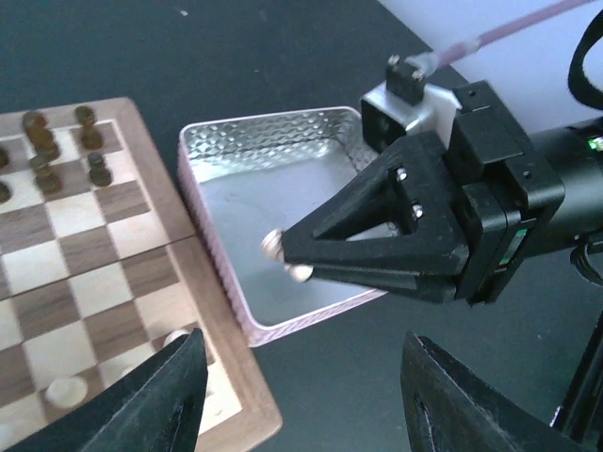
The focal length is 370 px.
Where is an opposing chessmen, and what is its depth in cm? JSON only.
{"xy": [40, 137], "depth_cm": 24.4}
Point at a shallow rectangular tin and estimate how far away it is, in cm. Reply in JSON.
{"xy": [254, 173], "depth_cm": 33.8}
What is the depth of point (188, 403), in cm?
8.3
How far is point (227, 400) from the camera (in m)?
0.226
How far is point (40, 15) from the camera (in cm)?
35.5
